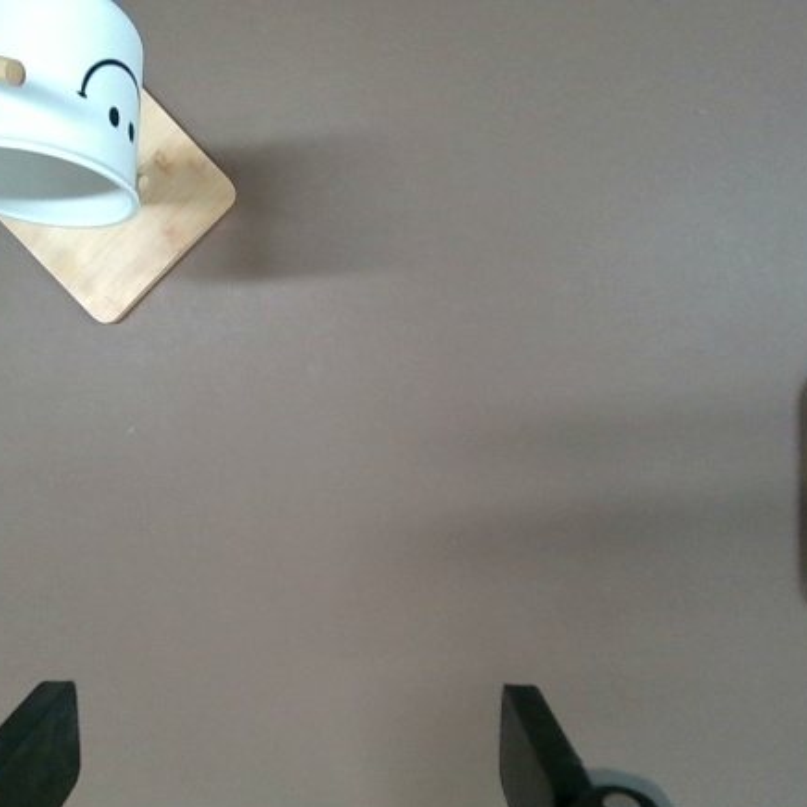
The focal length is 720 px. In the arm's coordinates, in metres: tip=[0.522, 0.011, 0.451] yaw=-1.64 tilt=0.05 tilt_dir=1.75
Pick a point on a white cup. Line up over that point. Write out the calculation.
White cup: at (43, 148)
Going straight down, the gripper lands at: (350, 471)
Offset right in the image: about -0.113 m
Offset up in the image: about 0.176 m
Image right, in the arm's axes = (cos(yaw), sin(yaw)) = (cos(-1.64), sin(-1.64)) = (-0.069, -0.998)
Image up, in the arm's axes = (-sin(yaw), cos(yaw)) = (0.998, -0.069)
Move = offset right * image right + offset up * image up = -0.113 * (-0.069, -0.998) + 0.176 * (0.998, -0.069) = (0.183, 0.101) m
Goal = tip + move = (0.522, 0.011) + (0.183, 0.101) = (0.705, 0.112) m
Distance to move = sqrt(0.183^2 + 0.101^2) = 0.209 m
Lined up before the move (within 0.02 m)? 0.209 >= 0.02, so no
